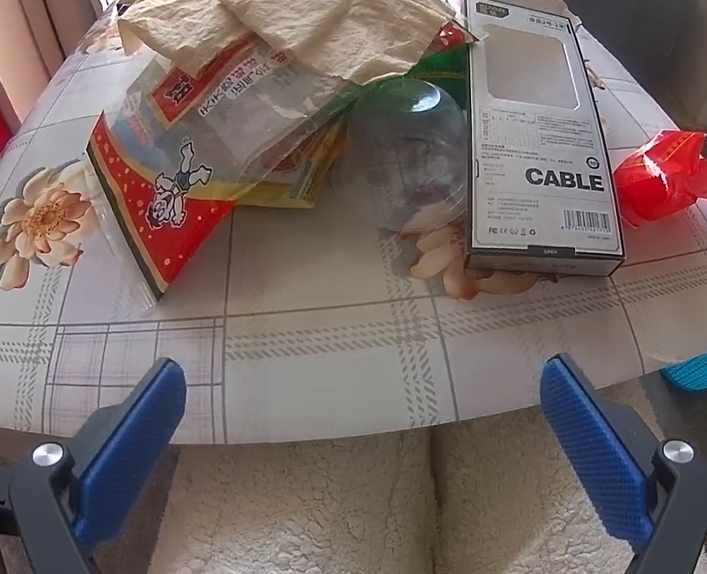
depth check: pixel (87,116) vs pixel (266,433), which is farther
pixel (87,116)
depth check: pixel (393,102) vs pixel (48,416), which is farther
pixel (393,102)
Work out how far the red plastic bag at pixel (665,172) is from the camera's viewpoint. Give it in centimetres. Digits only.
19.8
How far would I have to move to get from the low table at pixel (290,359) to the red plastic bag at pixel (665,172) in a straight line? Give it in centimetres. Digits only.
22.0
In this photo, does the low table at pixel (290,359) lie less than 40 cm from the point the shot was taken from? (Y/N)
Y.
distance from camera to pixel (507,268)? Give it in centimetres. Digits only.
20.8
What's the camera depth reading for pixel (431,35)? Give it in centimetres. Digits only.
20.4
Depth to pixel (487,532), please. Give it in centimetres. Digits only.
20.8
